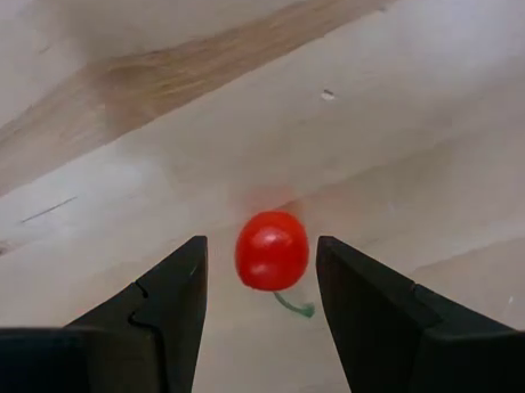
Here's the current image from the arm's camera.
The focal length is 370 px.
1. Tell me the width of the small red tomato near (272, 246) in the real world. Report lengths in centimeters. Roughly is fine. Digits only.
2
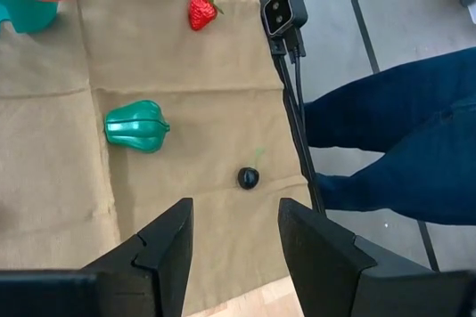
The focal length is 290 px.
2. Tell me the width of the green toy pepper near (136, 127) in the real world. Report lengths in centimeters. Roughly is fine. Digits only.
6
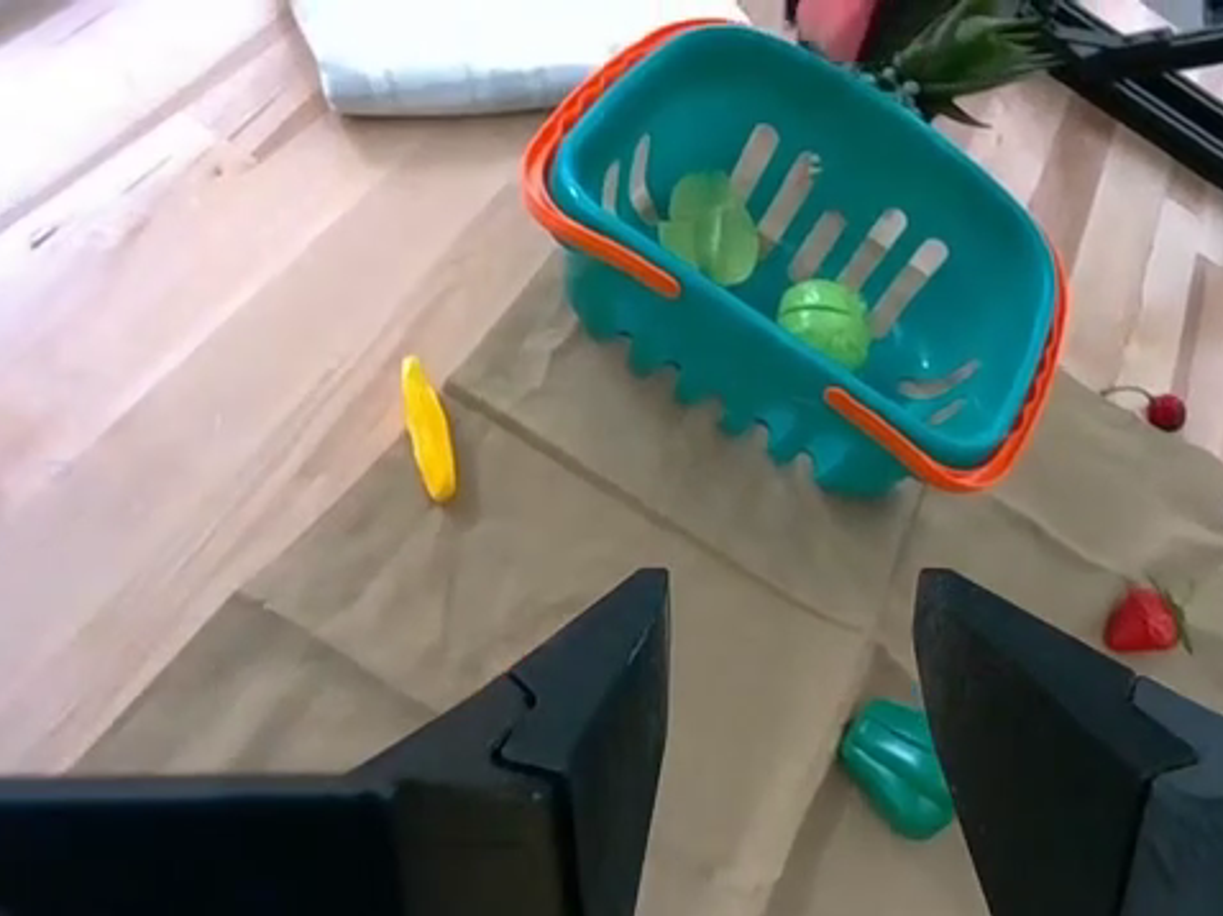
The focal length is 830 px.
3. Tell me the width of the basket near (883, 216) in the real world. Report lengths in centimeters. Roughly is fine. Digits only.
16
